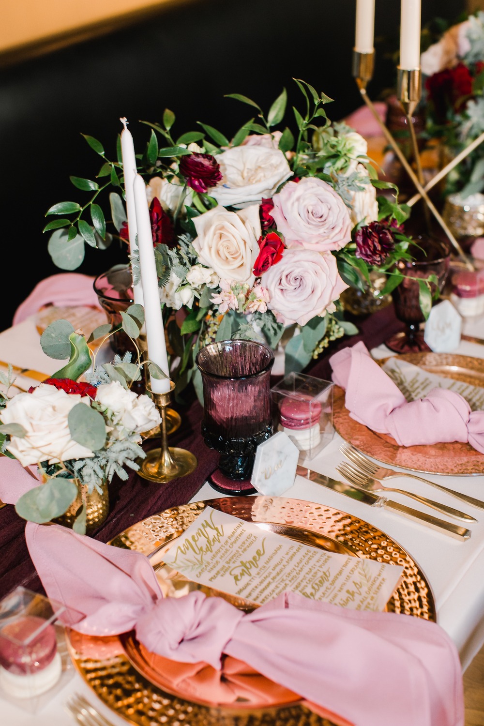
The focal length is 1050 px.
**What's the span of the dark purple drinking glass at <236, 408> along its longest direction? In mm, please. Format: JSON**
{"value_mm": 145}

